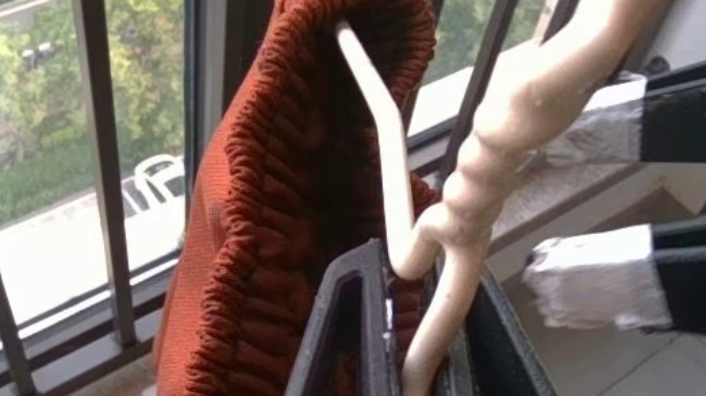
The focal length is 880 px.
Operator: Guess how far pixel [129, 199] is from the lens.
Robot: 82.0 centimetres
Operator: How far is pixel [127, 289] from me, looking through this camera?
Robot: 83.1 centimetres
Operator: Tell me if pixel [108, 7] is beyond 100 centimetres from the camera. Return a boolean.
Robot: false
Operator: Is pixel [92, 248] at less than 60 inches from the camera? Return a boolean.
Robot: true
